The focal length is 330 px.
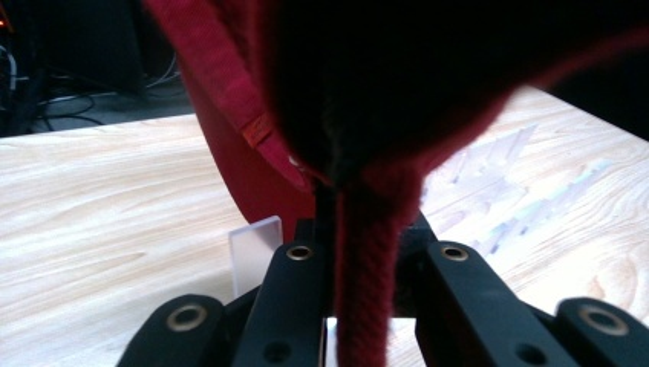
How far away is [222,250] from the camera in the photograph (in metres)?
0.352

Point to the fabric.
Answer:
[368,253]
